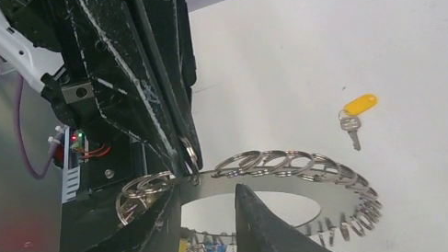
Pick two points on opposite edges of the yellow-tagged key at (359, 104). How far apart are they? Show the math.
Actual size ≈ 4.6 cm
Endpoints: (346, 113), (375, 96)
Size in the image = √((375 − 346)² + (113 − 96)²) = 34 px
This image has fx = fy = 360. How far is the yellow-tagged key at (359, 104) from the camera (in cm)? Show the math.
Distance from the camera = focal length × actual size / size in the image = 360 × 4.6 / 34 = 48.7 cm
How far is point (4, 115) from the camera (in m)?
0.660
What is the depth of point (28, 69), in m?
0.422
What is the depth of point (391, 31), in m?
0.542
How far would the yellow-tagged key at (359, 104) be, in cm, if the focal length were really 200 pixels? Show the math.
Distance from the camera = focal length × actual size / size in the image = 200 × 4.6 / 34 = 27.1 cm
